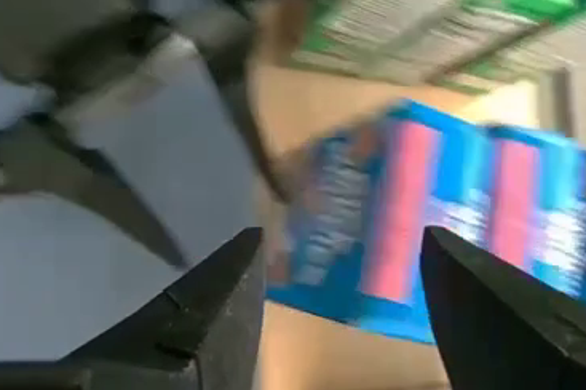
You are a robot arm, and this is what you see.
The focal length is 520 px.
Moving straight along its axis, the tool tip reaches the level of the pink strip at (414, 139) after 2.4in.
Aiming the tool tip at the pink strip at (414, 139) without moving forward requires 0.9in right and 0.2in up.
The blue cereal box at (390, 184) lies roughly 2.2in from the fingertips.
